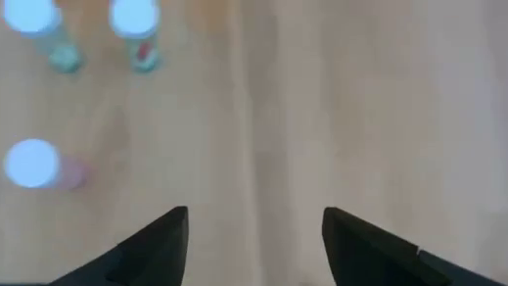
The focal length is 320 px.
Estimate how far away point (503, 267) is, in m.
0.314
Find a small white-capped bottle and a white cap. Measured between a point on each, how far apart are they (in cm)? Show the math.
Small white-capped bottle: pixel (33, 18), depth ≈ 17.6 cm
White cap: pixel (31, 161), depth ≈ 16.8 cm
Offset in the image plane ≈ 8.1 cm
Depth offset = 17.6 − 16.8 = 0.8 cm
Straight-line distance = √(offset in the image plane² + depth offset²) = √(8.1² + 0.8²) = 8.1 cm
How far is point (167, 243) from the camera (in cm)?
9.0
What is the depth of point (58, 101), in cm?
23.3
